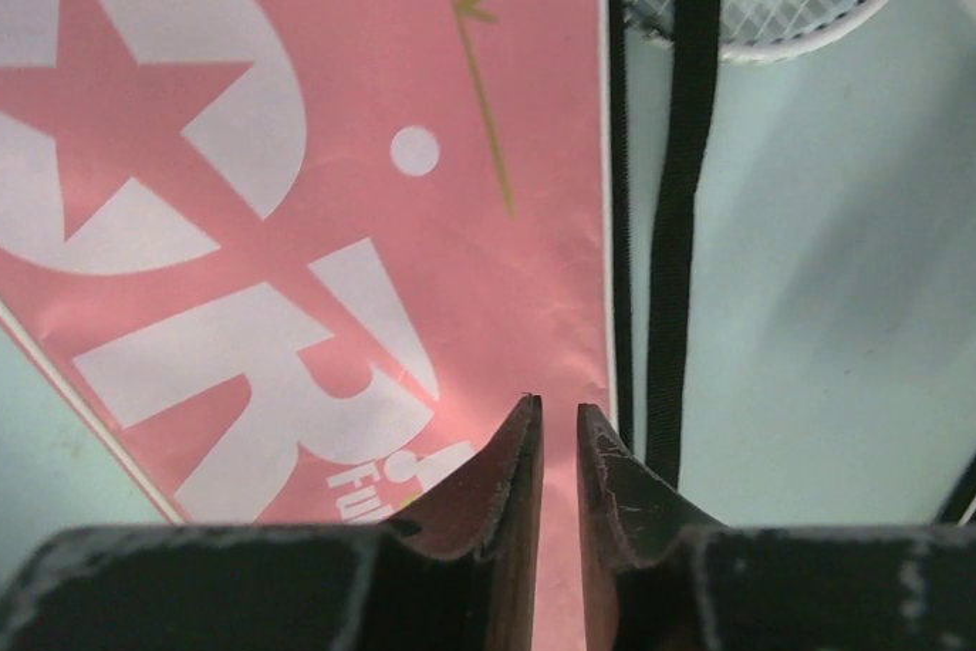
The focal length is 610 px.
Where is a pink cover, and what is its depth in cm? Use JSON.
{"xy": [282, 212], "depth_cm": 20.6}
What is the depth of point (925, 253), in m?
0.30
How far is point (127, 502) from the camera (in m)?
0.23
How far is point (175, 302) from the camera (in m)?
0.21
